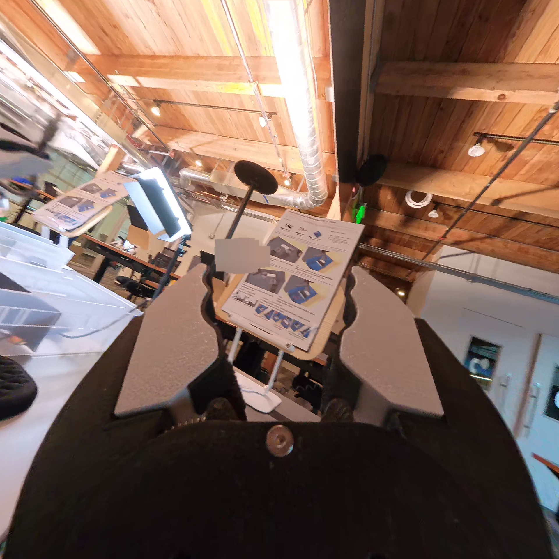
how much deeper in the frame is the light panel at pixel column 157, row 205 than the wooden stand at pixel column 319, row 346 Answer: 0.31 m
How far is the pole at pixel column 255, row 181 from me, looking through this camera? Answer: 1.99 m
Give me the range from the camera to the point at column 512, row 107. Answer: 2.11 m
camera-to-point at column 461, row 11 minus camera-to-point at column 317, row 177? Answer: -1.22 m
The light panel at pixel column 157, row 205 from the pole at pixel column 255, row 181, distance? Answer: 1.25 m
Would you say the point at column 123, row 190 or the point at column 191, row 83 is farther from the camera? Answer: the point at column 191, row 83
